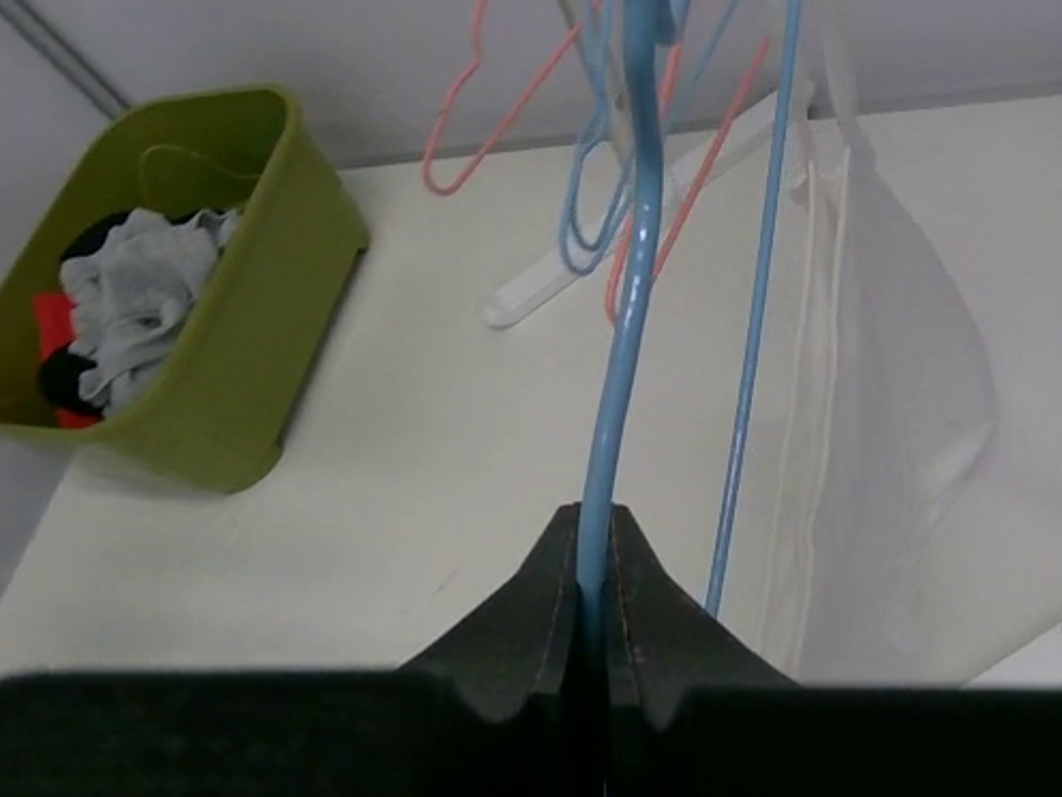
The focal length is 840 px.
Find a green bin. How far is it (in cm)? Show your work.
Pixel: (228, 148)
Edge pixels: (42, 224), (320, 341)
Apparent size = √((320 - 42)² + (341 - 224)²) = 302 px
True size ≈ 29.7 cm
Depth = focal length · true size / apparent size = 840 · 29.7 / 302 = 82.6 cm
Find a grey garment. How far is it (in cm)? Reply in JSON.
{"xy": [133, 292], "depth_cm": 68.7}
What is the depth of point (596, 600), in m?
0.099
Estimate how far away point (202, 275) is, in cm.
68.5
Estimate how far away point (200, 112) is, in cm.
85.3
